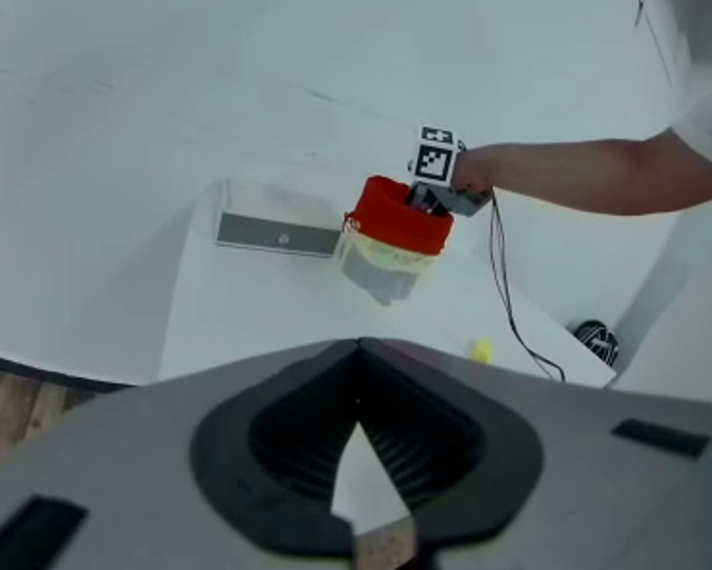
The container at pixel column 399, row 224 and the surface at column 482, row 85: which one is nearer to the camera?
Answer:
the container at pixel column 399, row 224
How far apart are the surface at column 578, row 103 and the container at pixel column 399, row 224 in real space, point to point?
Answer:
100.1 cm
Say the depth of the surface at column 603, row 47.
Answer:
67.0 cm
